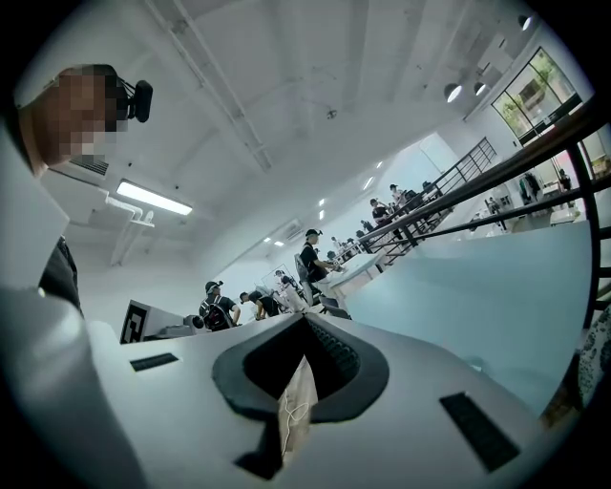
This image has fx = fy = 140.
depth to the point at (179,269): 272.6 cm.
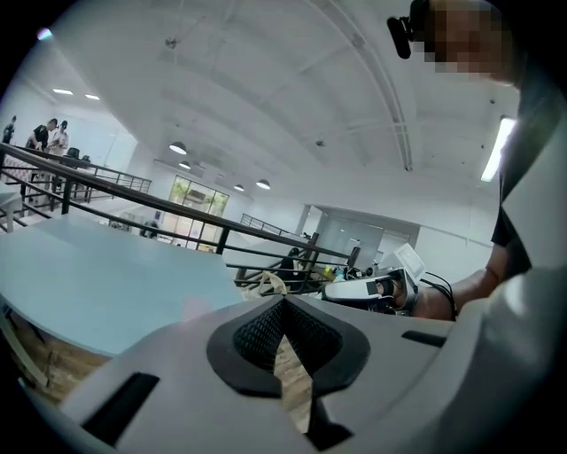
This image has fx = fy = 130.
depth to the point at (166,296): 38.3 cm.
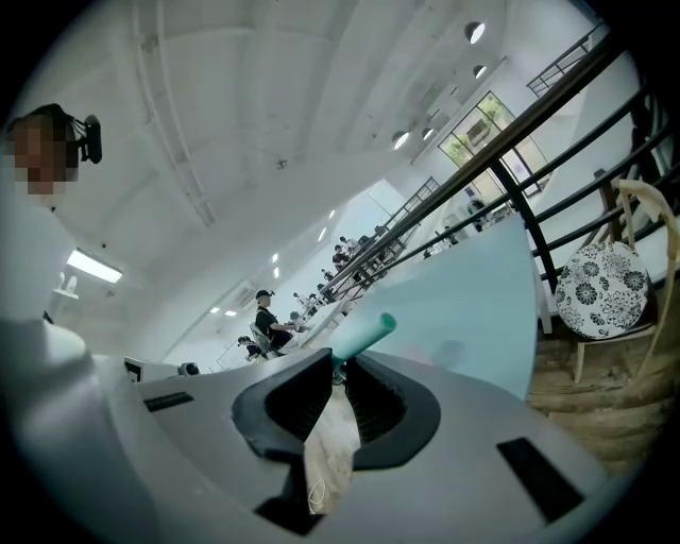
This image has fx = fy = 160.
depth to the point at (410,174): 569.6 cm.
